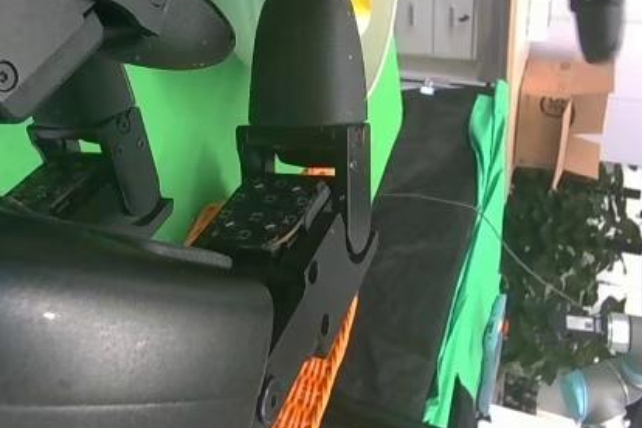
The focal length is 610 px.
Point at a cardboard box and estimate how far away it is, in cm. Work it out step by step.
Location: (563, 92)
Edge pixels: (552, 169), (572, 59)
Apparent size = √((572 - 552)² + (169 - 59)²) = 112 px
True size ≈ 42.0 cm
Depth = focal length · true size / apparent size = 610 · 42.0 / 112 = 228.8 cm
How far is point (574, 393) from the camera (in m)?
1.449
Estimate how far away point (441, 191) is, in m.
1.168
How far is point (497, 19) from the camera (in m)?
2.047
